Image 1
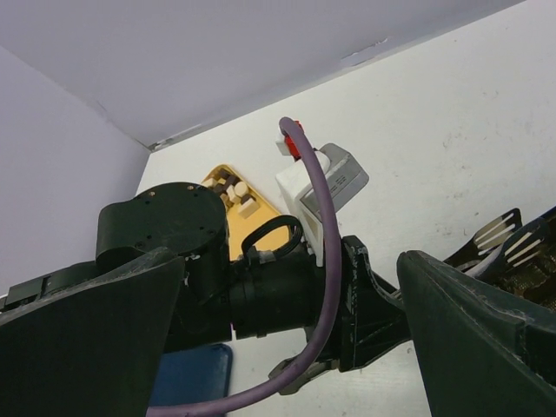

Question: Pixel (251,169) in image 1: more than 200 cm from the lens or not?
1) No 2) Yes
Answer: 1) No

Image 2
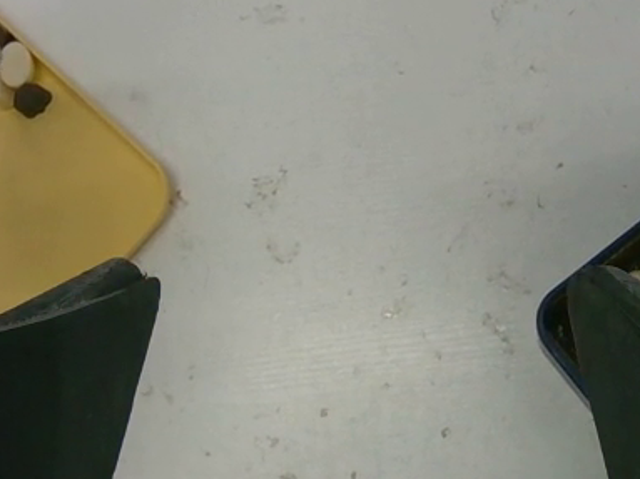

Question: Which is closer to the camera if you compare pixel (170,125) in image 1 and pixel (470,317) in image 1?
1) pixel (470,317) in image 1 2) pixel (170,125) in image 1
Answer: 1) pixel (470,317) in image 1

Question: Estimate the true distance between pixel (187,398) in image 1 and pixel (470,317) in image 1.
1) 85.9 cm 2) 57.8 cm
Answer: 2) 57.8 cm

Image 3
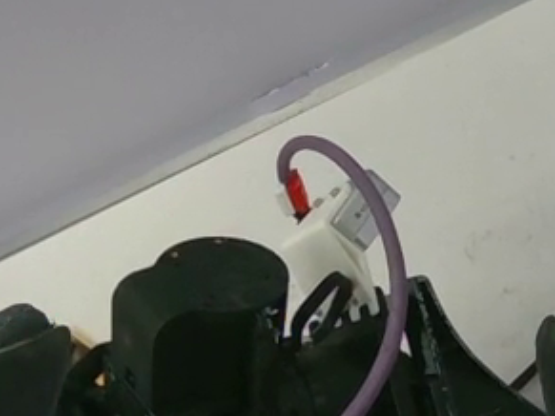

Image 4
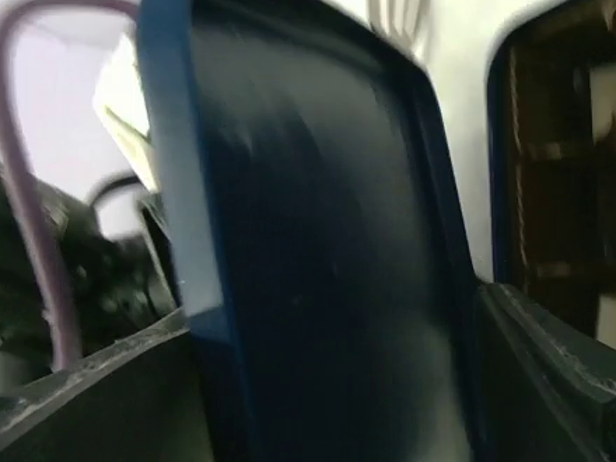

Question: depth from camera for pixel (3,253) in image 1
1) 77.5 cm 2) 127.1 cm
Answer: 1) 77.5 cm

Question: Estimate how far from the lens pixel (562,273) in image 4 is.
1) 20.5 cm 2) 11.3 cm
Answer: 1) 20.5 cm

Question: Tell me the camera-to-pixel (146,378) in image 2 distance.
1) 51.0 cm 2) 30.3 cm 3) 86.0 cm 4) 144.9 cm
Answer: 1) 51.0 cm

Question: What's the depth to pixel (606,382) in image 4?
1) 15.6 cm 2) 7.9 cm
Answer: 2) 7.9 cm

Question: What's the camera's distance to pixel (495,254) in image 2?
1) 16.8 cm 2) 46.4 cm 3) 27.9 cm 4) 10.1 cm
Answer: 2) 46.4 cm

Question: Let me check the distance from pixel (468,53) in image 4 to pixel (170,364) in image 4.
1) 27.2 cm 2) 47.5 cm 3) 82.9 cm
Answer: 1) 27.2 cm

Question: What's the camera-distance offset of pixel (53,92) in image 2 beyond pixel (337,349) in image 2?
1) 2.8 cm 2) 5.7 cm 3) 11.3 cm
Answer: 3) 11.3 cm

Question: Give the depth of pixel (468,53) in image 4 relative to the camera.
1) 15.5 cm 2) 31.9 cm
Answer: 2) 31.9 cm

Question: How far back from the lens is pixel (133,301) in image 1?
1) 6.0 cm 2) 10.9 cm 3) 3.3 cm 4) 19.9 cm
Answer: 2) 10.9 cm

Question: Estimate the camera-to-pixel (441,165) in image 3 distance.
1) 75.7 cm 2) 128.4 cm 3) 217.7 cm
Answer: 1) 75.7 cm

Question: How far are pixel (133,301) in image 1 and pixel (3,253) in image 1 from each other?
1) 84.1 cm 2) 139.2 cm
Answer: 1) 84.1 cm

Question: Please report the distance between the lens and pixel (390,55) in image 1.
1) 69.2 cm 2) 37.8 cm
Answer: 1) 69.2 cm

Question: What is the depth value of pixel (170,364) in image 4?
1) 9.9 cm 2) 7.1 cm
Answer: 1) 9.9 cm

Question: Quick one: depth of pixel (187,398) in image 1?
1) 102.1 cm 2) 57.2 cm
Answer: 2) 57.2 cm

